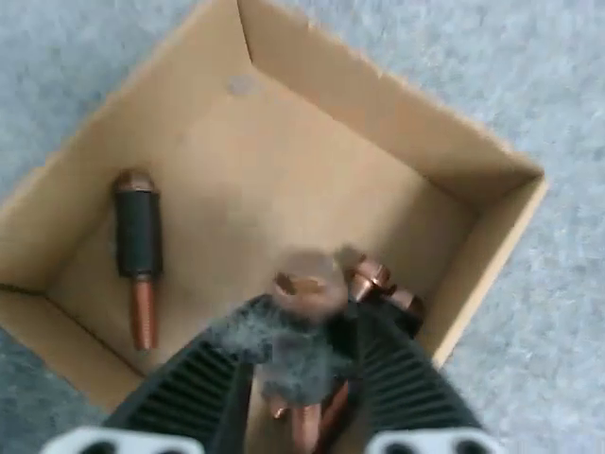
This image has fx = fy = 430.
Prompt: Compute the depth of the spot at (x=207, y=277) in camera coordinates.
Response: Approximately 192 millimeters.

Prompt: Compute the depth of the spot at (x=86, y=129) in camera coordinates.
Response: Approximately 157 millimeters.

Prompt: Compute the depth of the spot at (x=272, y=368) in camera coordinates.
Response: Approximately 108 millimeters.

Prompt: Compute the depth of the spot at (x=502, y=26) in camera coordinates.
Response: Approximately 241 millimeters.

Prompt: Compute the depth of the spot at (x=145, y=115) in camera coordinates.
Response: Approximately 175 millimeters.

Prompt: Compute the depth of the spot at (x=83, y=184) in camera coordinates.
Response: Approximately 170 millimeters.

